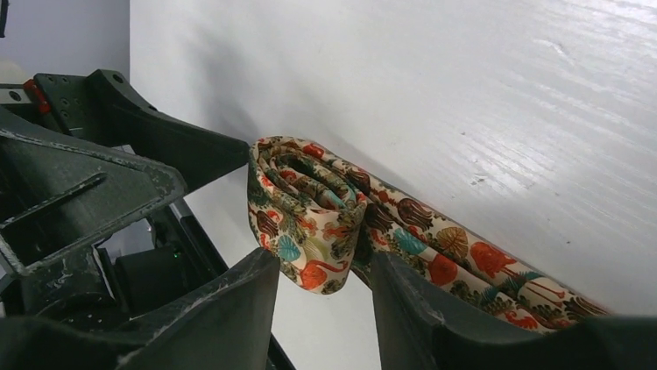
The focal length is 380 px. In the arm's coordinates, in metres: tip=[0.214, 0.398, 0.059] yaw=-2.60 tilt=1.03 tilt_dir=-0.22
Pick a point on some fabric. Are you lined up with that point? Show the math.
Fabric: pixel (331, 215)
Going straight down, the gripper lands at: (338, 250)
Error right in the image ≈ -0.003 m
Error up in the image ≈ 0.015 m
Image right, in the arm's axes = (cos(yaw), sin(yaw)) = (cos(-2.60), sin(-2.60)) = (-0.857, -0.516)
Image up, in the arm's axes = (-sin(yaw), cos(yaw)) = (0.516, -0.857)
Move = error right * image right + error up * image up = -0.003 * (-0.857, -0.516) + 0.015 * (0.516, -0.857) = (0.010, -0.011) m
Target = tip + move = (0.214, 0.398) + (0.010, -0.011) = (0.224, 0.387) m
Length of the move = sqrt(0.010^2 + (-0.011)^2) = 0.015 m
Lined up (within 0.02 m)? 0.015 < 0.02, so yes
